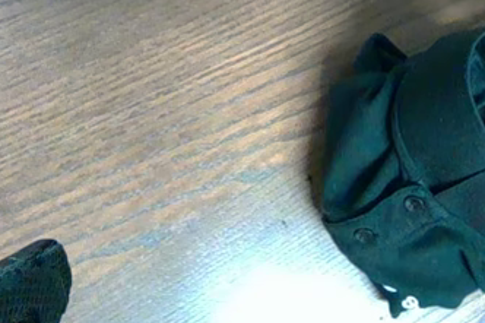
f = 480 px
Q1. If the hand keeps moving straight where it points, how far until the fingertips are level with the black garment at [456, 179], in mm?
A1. approximately 152 millimeters

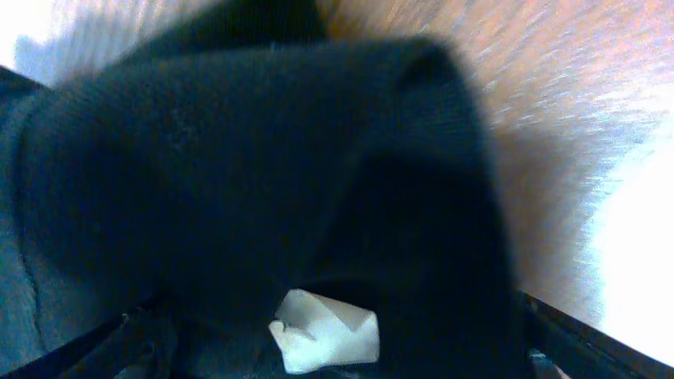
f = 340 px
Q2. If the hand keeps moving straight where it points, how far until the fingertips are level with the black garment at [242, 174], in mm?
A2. approximately 10 millimeters

